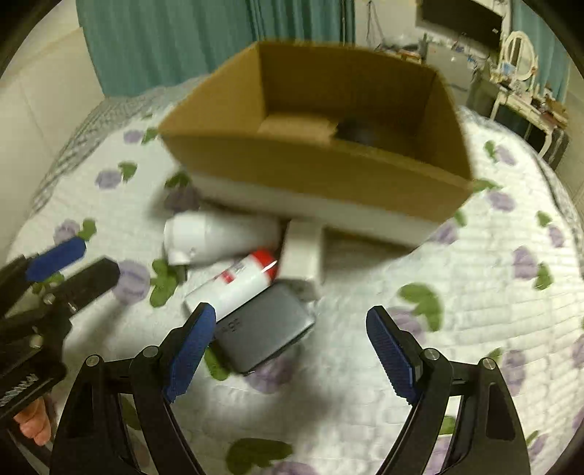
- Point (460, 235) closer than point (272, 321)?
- No
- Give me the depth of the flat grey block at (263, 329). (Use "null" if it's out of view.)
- About 5.6 inches
